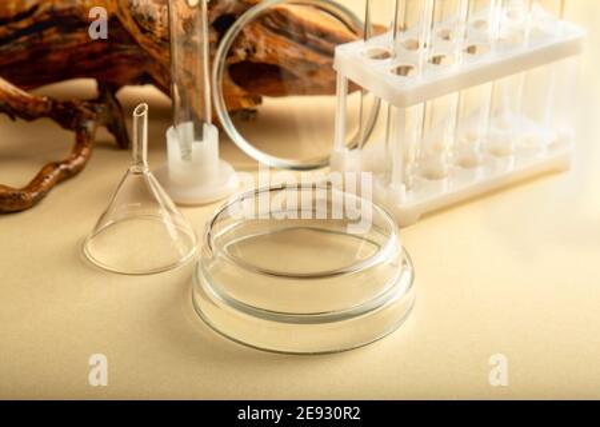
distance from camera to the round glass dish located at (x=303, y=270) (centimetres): 81
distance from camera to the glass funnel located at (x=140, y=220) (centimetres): 84
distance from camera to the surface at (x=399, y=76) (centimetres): 84
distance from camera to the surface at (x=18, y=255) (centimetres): 83
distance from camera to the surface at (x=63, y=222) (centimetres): 86
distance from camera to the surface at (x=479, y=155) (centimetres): 89
